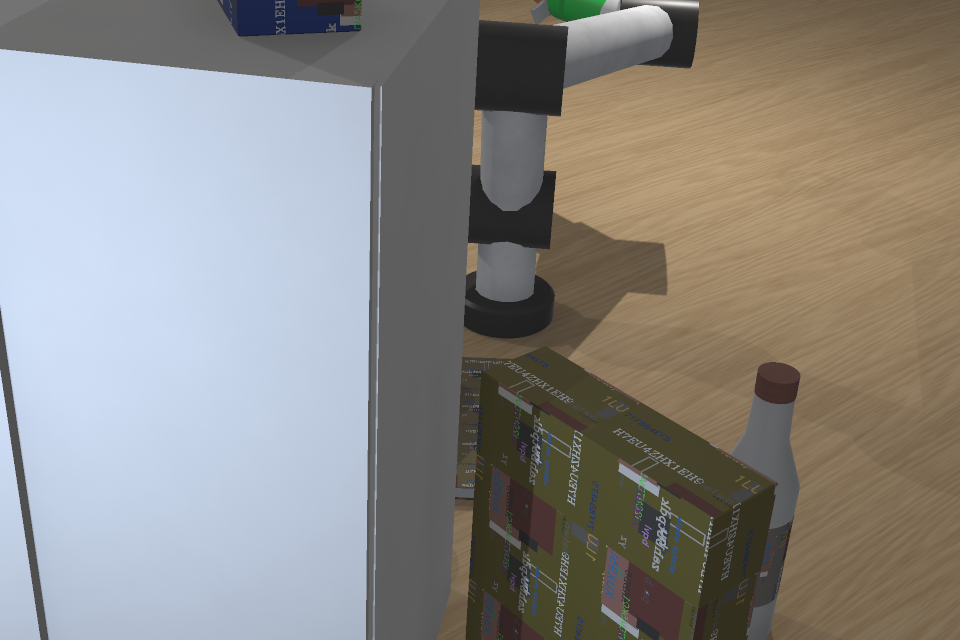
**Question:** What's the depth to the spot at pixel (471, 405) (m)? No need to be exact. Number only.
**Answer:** 1.3

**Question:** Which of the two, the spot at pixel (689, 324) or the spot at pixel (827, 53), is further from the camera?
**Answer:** spot at pixel (827, 53)

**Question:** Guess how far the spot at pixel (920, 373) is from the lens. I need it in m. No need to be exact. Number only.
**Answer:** 1.4

